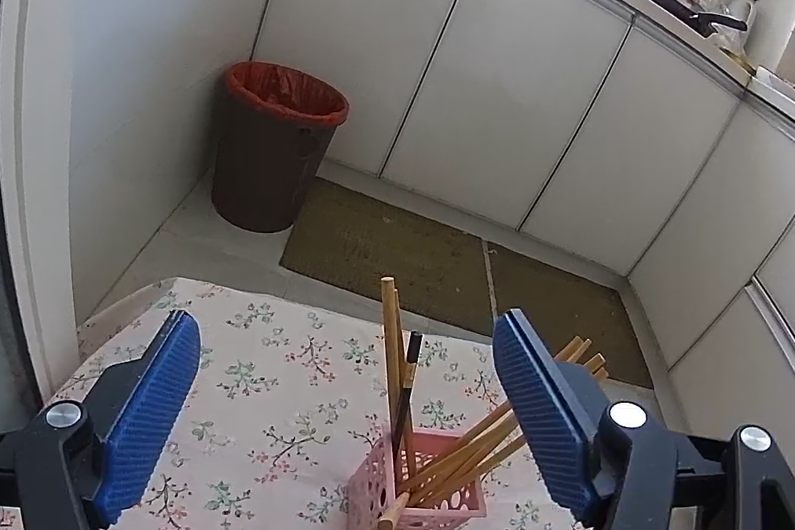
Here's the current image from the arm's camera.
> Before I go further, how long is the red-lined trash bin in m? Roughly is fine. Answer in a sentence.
The physical length of the red-lined trash bin comes to roughly 0.36 m.
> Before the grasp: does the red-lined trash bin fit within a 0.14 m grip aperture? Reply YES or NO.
NO.
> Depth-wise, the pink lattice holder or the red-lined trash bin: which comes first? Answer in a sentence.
The pink lattice holder and the red-lined trash bin differ in depth, and the closer of them is the pink lattice holder.
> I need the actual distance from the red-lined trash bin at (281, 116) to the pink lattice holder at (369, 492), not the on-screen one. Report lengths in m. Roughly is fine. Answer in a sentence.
The 3D distance between the red-lined trash bin at (281, 116) and the pink lattice holder at (369, 492) comes to 0.66 m.
